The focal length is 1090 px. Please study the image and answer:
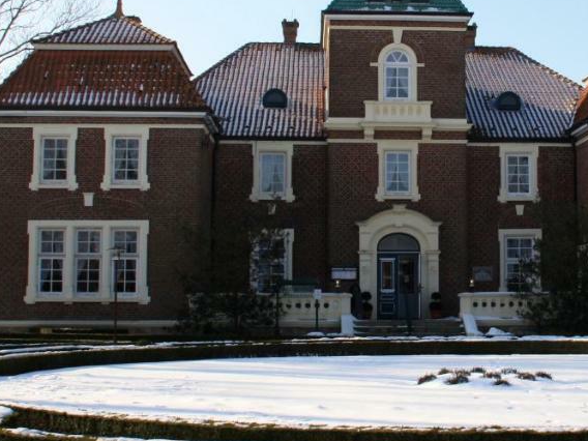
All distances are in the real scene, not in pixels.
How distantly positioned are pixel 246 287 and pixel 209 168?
514 cm

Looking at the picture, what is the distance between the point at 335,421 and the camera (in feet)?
39.5

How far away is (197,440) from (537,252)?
22.4 metres

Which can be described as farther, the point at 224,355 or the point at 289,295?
the point at 289,295

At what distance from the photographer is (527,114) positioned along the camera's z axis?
3455 centimetres

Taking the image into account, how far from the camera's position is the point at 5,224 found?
31715 mm

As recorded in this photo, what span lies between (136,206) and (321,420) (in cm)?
2013

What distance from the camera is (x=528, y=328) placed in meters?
29.8

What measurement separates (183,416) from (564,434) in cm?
436

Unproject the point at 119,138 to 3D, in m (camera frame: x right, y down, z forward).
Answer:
(-4.93, -2.36, 31.70)

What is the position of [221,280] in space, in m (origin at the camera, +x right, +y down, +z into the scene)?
(-1.91, 1.56, 29.41)

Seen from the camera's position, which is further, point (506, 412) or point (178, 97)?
point (178, 97)

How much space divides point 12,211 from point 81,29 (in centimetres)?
589

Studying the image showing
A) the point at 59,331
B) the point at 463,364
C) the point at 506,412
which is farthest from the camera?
the point at 59,331

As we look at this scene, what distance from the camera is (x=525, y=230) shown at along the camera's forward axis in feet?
108

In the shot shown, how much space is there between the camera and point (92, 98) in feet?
104

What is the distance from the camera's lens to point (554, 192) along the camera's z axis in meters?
33.4

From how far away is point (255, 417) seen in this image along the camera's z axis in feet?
41.2

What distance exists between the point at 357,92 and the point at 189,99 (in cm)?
494

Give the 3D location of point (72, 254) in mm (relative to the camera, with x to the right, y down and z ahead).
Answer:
(-6155, 919, 31564)

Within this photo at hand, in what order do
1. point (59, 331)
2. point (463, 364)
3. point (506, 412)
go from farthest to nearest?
point (59, 331), point (463, 364), point (506, 412)

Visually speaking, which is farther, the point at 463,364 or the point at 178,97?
the point at 178,97

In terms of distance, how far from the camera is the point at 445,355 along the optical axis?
78.0ft
